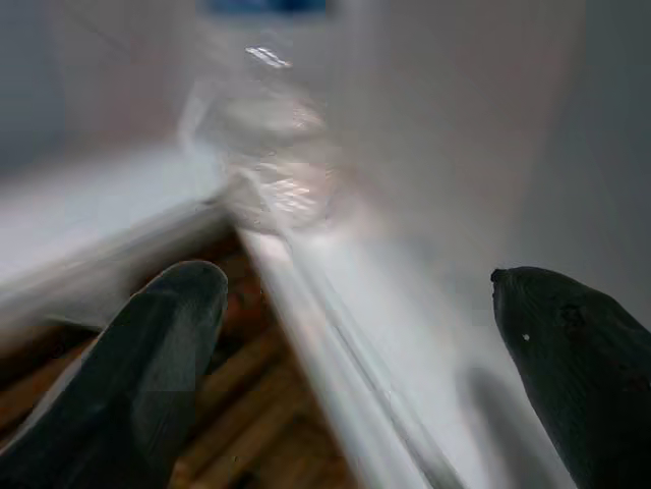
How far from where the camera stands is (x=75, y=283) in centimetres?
26.8

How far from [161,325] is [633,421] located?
7.4 cm

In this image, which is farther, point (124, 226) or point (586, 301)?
point (124, 226)

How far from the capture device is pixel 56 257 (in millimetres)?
265

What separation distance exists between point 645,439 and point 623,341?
1.4cm

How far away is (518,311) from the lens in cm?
8.7

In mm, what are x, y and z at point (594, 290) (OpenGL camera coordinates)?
(50, -9, -76)

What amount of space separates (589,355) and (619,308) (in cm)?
1.1

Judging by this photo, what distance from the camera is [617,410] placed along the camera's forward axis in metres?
0.063

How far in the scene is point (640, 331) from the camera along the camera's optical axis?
0.065 metres

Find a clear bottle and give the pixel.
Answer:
[269,142]

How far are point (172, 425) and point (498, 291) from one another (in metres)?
0.075

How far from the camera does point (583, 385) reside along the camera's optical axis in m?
0.069

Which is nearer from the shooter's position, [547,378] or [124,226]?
[547,378]

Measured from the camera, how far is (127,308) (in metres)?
0.072

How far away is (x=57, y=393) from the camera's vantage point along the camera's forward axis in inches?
2.32

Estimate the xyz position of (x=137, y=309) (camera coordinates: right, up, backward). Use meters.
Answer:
(-0.032, -0.012, -0.071)

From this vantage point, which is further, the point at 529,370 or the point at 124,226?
the point at 124,226
